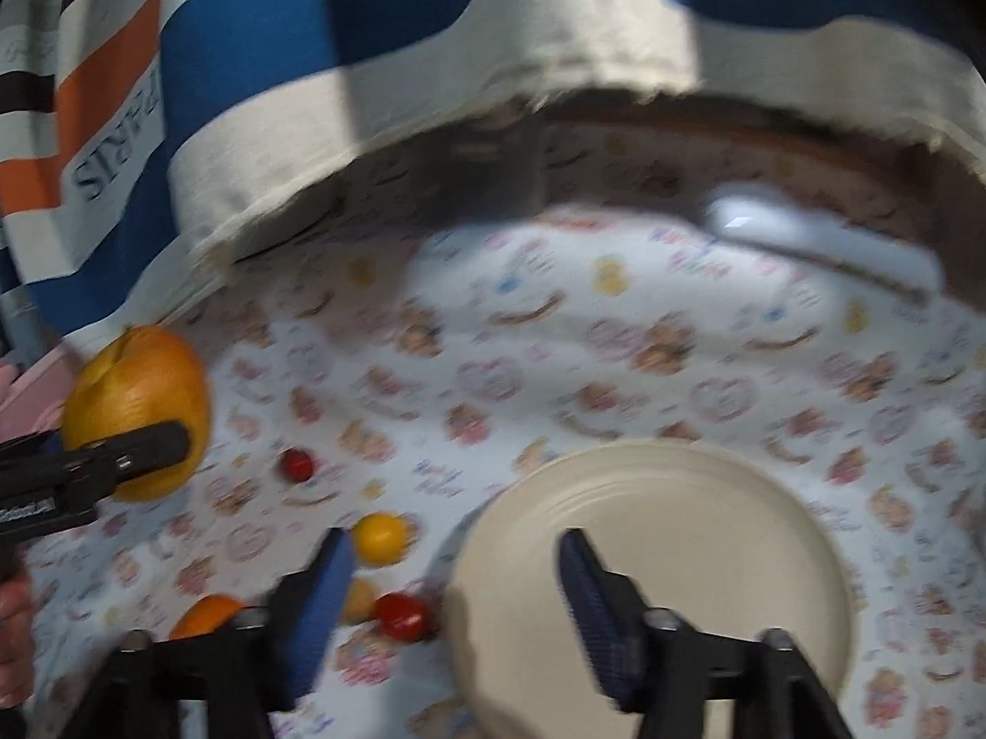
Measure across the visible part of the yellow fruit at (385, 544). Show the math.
Actual span ≈ 2.8 cm
Endpoints: (378, 512), (391, 565)
Apparent span = √((391 - 378)² + (565 - 512)²) = 55 px
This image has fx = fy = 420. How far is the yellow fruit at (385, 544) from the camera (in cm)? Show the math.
Distance = focal length · actual span / apparent span = 420 · 2.8 / 55 = 21.4 cm
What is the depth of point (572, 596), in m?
0.10
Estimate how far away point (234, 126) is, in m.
0.11
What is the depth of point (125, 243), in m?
0.22
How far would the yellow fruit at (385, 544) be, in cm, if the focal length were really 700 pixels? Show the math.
Distance = focal length · actual span / apparent span = 700 · 2.8 / 55 = 35.6 cm
